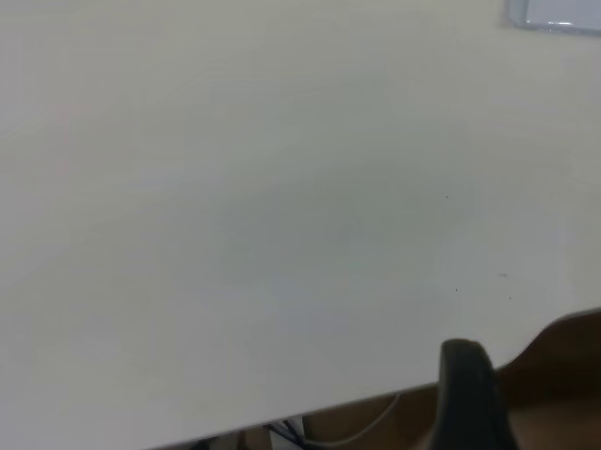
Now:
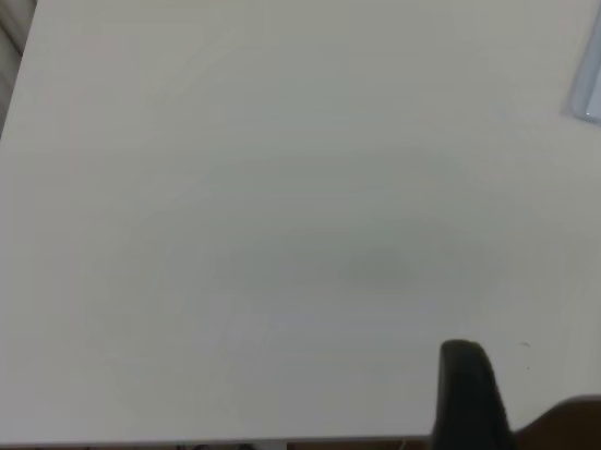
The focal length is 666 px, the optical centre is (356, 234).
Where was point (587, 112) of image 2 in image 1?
[527, 20]
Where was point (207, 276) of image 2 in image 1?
[176, 272]
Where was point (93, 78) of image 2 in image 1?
[7, 90]
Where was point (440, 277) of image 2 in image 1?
[411, 223]
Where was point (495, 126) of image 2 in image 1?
[436, 54]
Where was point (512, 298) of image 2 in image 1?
[486, 229]
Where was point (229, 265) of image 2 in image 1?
[196, 257]
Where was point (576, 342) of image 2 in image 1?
[557, 260]
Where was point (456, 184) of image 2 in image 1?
[408, 124]
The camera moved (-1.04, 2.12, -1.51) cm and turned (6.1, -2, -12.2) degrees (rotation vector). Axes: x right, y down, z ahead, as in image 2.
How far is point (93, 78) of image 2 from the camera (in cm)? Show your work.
Same point in image 1: (7, 90)
Lens distortion: small
Without the rotation = (7, 90) rotated by (-6.1, 2, 12.2) degrees = (73, 99)
Disparity in y = 99 - 78 = 21 px
Pixels from centre = 99 - 234 = -135 px
Depth = (focal length × move down - pixels from centre × move ahead) / disparity = (666 × 2.12 - (-135) × (-1.51)) / 21 = (1411.92 - 203.85) / 21 = 1208.07 / 21 = 57.5 cm
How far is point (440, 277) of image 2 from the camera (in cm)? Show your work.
Same point in image 1: (411, 223)
Lens distortion: small
Without the rotation = (411, 223) rotated by (-6.1, 2, 12.2) degrees = (428, 308)
Disparity in y = 308 - 277 = 31 px
Pixels from centre = 308 - 234 = 74 px
Depth = (focal length × move down - pixels from centre × move ahead) / disparity = (666 × 2.12 - 74 × (-1.51)) / 31 = (1411.92 - (-111.74)) / 31 = 1523.66 / 31 = 49.2 cm
